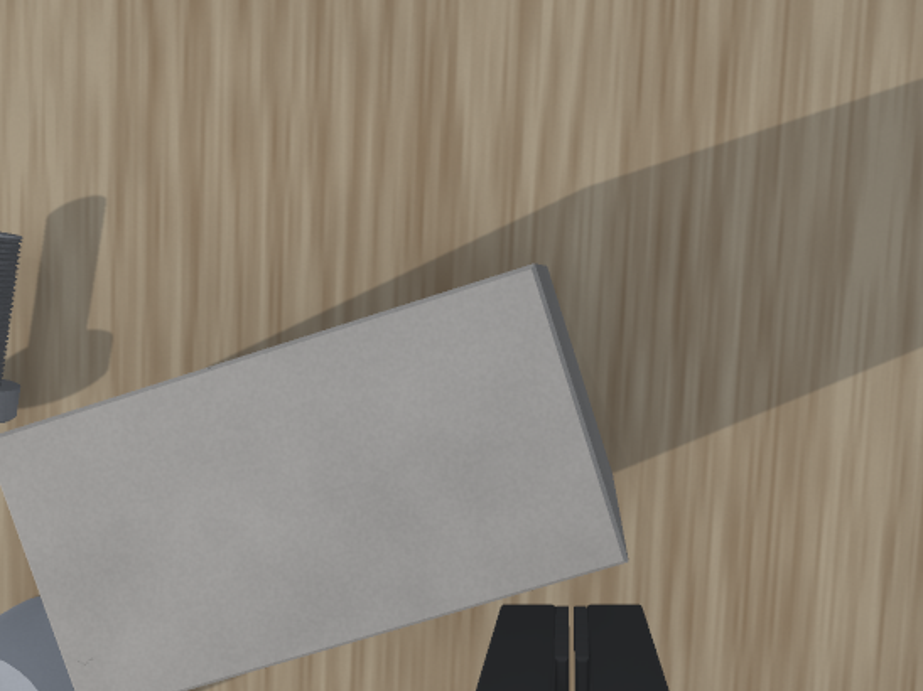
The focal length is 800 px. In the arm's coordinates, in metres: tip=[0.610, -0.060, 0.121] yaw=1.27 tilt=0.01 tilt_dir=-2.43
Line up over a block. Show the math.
Block: at (314, 492)
Spot straight below the gripper: (573, 501)
Gap right in the image ≈ -0.042 m
Gap up in the image ≈ 0.018 m
Image right, in the arm's axes = (cos(yaw), sin(yaw)) = (cos(1.27), sin(1.27)) = (0.296, 0.955)
Image up, in the arm's axes = (-sin(yaw), cos(yaw)) = (-0.955, 0.296)
Move = gap right * image right + gap up * image up = -0.042 * (0.296, 0.955) + 0.018 * (-0.955, 0.296) = (-0.030, -0.035) m
Goal = tip + move = (0.610, -0.060) + (-0.030, -0.035) = (0.580, -0.095) m
Length of the move = sqrt((-0.030)^2 + (-0.035)^2) = 0.046 m
Lined up already (within 0.02 m)? 0.046 >= 0.02, so no
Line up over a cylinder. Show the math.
Cylinder: at (37, 680)
Spot straight below the gripper: (573, 501)
Gap right in the image ≈ -0.113 m
Gap up in the image ≈ -0.031 m
Image right, in the arm's axes = (cos(yaw), sin(yaw)) = (cos(1.27), sin(1.27)) = (0.296, 0.955)
Image up, in the arm's axes = (-sin(yaw), cos(yaw)) = (-0.955, 0.296)
Move = gap right * image right + gap up * image up = -0.113 * (0.296, 0.955) + (-0.031) * (-0.955, 0.296) = (-0.004, -0.117) m
Goal = tip + move = (0.610, -0.060) + (-0.004, -0.117) = (0.606, -0.177) m
Length of the move = sqrt((-0.004)^2 + (-0.117)^2) = 0.117 m
Lined up already (within 0.02 m)? 0.117 >= 0.02, so no
